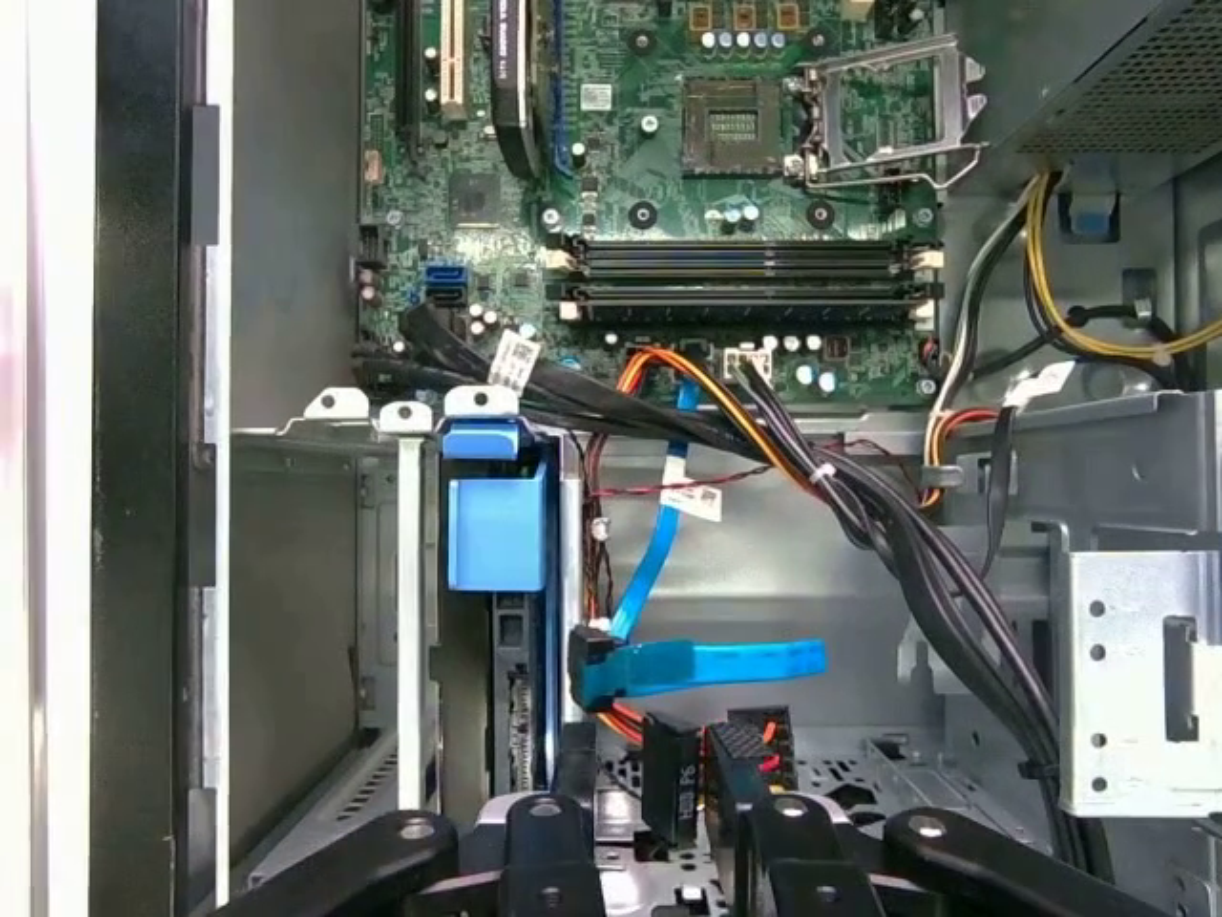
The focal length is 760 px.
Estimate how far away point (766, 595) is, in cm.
33.3
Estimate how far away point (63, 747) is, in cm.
33.8
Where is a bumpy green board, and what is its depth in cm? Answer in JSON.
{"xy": [613, 85], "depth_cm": 32.1}
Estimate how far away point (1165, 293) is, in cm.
32.6
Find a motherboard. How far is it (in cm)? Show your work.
Position in the image: (587, 182)
Opposite edges: (361, 204), (938, 204)
Apparent size = 938 - 361 = 577 px
Real size ≈ 24.3 cm
Depth = focal length · real size / apparent size = 760 · 24.3 / 577 = 32.0 cm
